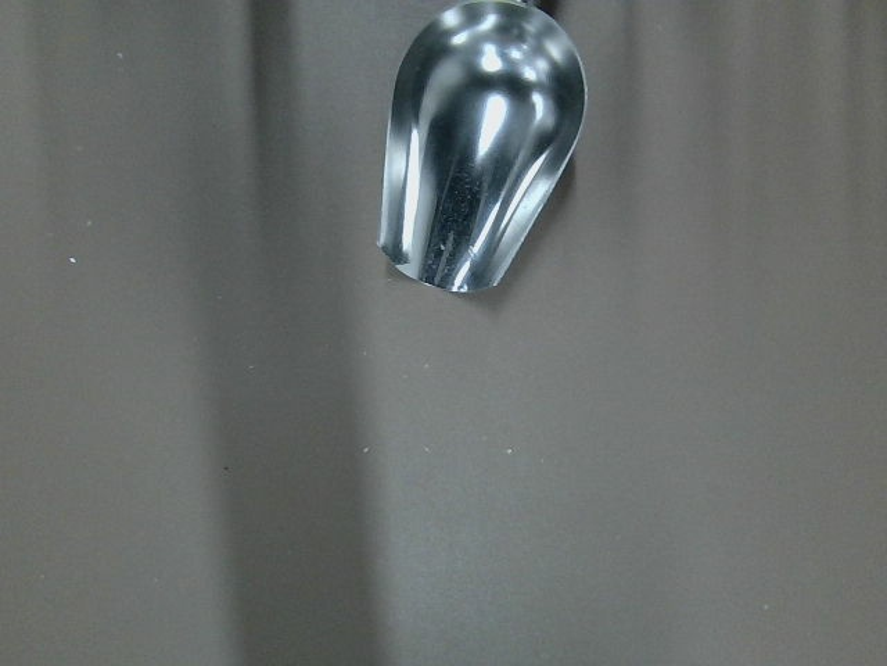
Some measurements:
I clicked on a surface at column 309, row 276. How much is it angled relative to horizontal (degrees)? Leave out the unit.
0

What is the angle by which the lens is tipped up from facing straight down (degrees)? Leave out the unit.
5

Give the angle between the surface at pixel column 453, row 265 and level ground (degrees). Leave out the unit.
13

